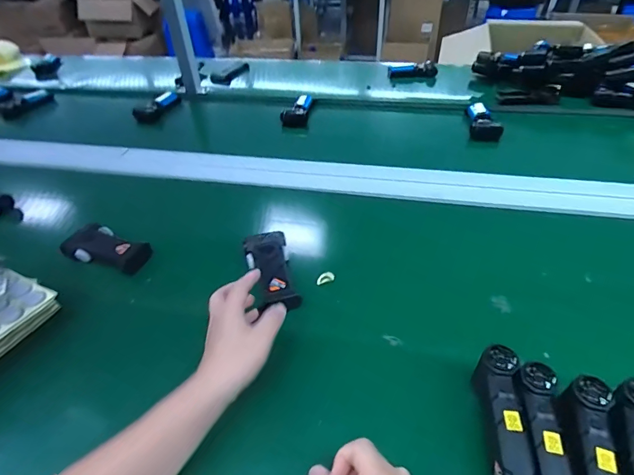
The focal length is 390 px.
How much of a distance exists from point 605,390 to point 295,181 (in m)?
0.87

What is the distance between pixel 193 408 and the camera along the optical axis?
1.277ft

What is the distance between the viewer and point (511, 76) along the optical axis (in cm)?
111.4

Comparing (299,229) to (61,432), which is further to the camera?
(299,229)

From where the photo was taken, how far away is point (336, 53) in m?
2.68

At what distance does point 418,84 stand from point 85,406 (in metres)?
1.20

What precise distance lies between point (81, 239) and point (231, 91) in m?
0.78

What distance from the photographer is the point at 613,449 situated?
1.178 ft

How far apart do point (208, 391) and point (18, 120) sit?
1417mm

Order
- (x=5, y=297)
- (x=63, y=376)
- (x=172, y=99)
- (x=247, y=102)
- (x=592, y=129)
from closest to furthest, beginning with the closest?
(x=5, y=297)
(x=63, y=376)
(x=592, y=129)
(x=172, y=99)
(x=247, y=102)

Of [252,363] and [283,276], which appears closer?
[252,363]

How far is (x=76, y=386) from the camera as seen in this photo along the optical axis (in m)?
0.60

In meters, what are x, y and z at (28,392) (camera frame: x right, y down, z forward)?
(-0.419, 0.225, 0.559)

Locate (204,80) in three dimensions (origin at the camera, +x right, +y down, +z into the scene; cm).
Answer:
(-36.7, -51.0, 125.6)

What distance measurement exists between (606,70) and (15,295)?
4.451 feet

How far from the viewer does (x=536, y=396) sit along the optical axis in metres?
0.40

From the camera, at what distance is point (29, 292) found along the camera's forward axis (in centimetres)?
56.3

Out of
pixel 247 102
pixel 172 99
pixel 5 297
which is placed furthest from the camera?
pixel 247 102

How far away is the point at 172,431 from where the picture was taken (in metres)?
0.38

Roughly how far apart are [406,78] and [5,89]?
130.3cm

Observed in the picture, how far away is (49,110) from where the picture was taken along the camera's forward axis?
1.30 m

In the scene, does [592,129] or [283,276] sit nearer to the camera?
[283,276]

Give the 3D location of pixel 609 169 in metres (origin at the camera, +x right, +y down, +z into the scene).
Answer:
(0.769, -0.178, 1.014)
